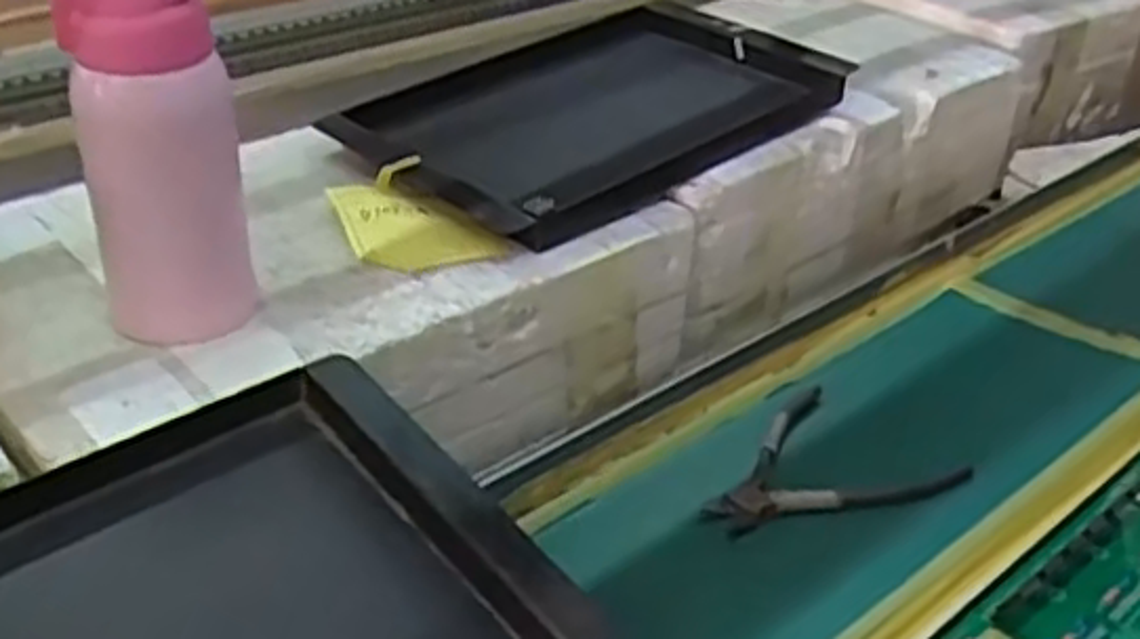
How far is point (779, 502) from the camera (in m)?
0.64
